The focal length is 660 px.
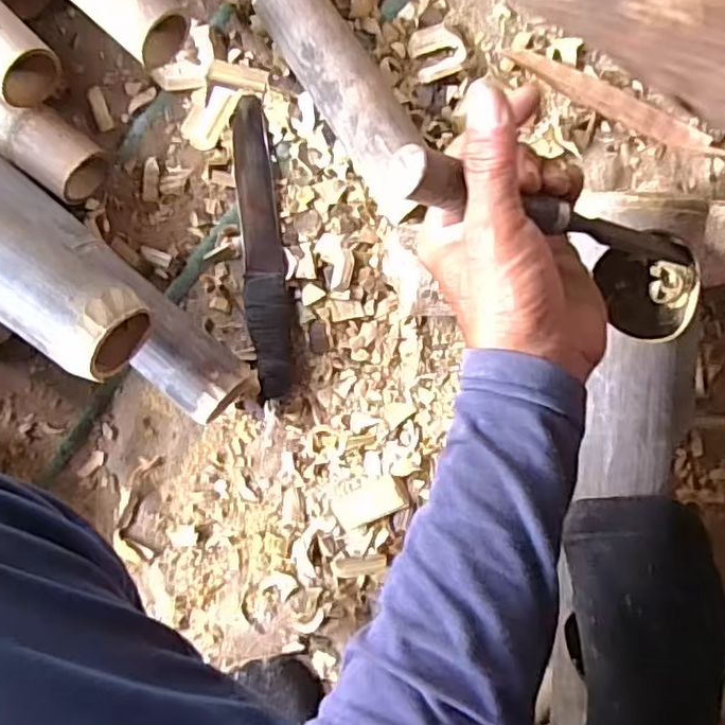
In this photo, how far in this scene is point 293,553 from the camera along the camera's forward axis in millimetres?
573

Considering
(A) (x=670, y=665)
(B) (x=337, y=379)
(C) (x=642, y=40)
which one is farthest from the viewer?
(B) (x=337, y=379)

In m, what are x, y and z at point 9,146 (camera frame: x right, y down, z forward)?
(-0.295, -0.180, 0.524)

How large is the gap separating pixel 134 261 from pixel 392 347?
9.33 inches

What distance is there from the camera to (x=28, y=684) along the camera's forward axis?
298mm

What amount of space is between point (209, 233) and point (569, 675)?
0.44 m

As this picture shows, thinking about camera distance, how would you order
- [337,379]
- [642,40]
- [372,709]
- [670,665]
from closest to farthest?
[642,40] → [372,709] → [670,665] → [337,379]

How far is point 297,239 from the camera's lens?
22.00 inches

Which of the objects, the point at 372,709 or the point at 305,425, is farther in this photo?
the point at 305,425

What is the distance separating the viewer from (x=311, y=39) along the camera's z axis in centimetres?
49.9

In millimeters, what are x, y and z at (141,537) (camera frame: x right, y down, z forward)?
(-193, 151, 578)

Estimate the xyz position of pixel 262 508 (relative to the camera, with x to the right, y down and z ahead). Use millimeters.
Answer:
(-87, 124, 576)

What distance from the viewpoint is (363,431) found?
22.24 inches

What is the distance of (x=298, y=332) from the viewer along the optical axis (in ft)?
1.84

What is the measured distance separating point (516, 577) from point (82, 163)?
451 millimetres

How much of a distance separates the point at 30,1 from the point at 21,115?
11.0cm

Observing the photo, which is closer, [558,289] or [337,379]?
[558,289]

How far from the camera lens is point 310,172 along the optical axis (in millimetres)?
557

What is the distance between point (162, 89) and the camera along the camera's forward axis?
0.56 meters

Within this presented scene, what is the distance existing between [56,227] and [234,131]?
0.549 feet

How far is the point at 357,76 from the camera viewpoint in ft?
1.64

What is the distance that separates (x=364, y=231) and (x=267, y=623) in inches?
13.39

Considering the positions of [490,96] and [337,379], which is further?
[337,379]
